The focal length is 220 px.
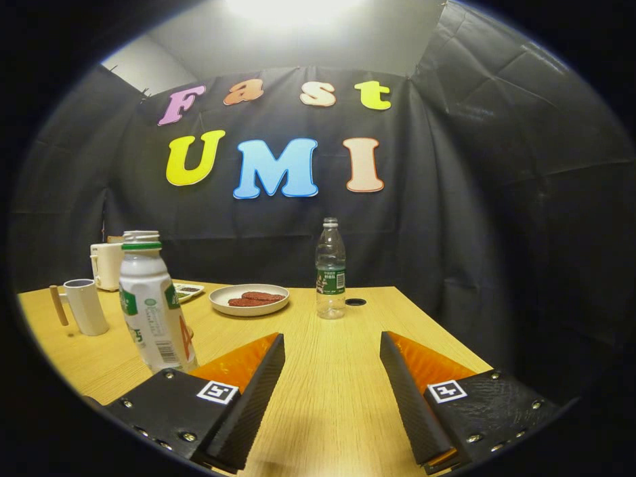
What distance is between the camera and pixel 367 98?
953 mm

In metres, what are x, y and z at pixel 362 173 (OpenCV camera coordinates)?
(0.188, -0.327, 0.911)

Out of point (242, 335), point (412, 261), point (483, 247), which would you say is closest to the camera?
point (242, 335)

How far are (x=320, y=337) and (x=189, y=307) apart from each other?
337mm

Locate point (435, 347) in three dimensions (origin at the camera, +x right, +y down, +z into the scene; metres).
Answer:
(0.170, 0.183, 0.255)

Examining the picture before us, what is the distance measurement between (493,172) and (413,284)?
642 millimetres

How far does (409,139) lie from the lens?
89.8cm

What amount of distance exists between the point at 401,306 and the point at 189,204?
984 millimetres

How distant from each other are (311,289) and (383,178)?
615 mm

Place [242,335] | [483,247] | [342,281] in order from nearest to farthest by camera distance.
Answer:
[242,335], [342,281], [483,247]

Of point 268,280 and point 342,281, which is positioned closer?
point 342,281

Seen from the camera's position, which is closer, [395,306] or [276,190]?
[395,306]

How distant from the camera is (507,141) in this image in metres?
0.566

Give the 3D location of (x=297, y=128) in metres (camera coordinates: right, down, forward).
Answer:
(-0.110, -0.602, 0.938)

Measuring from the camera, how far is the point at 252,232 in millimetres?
896

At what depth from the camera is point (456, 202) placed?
76.8 cm

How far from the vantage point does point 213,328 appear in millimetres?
347

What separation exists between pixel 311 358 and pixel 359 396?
10.5 cm

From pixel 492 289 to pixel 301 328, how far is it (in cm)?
71.2

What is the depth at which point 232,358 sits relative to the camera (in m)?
0.099

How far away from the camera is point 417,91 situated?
2.997 ft

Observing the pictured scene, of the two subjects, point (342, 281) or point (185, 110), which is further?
point (185, 110)

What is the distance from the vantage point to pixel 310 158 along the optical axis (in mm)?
922
